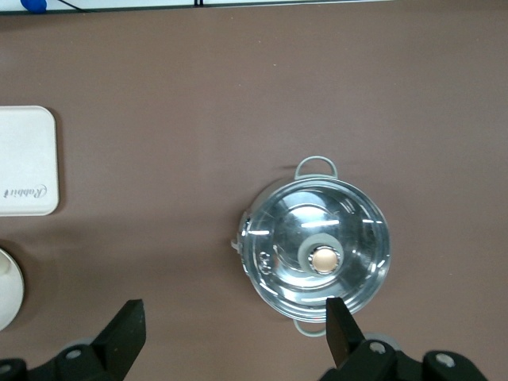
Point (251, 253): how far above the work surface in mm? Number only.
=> 111
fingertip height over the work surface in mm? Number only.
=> 469
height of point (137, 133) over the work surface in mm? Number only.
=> 0
